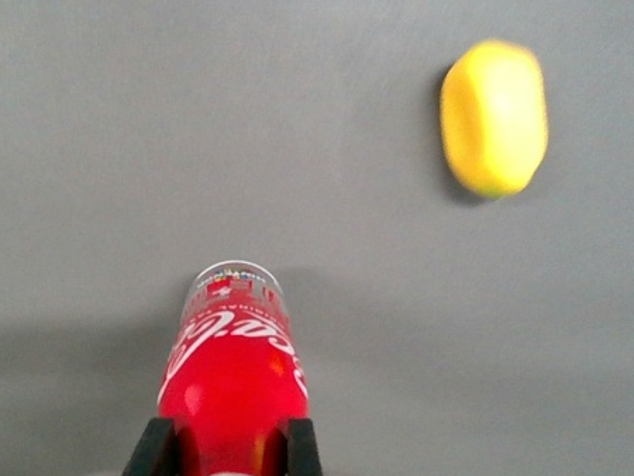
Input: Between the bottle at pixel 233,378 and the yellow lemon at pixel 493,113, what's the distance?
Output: 21.7 centimeters
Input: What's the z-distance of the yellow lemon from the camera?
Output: 28.6 centimeters
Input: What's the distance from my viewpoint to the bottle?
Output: 15.5 centimeters
